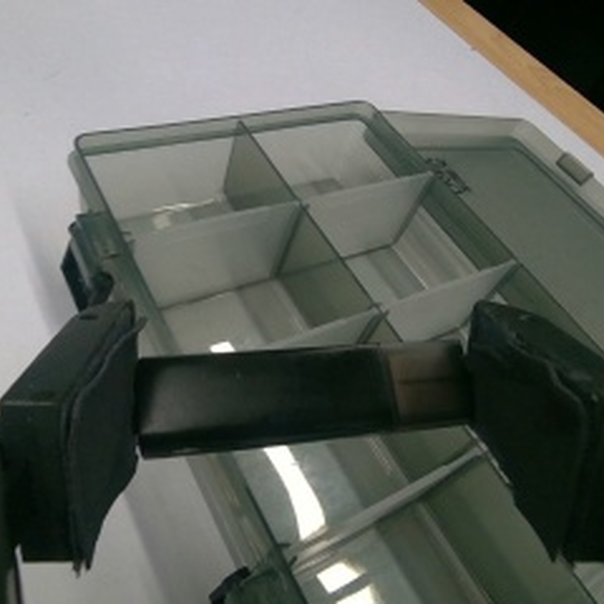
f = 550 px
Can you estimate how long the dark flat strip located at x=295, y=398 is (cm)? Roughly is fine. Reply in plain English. Around 5 cm long.
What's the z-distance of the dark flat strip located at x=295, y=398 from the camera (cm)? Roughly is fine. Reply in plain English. About 8 cm from the camera.
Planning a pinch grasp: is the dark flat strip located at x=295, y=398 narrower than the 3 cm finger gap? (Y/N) Y
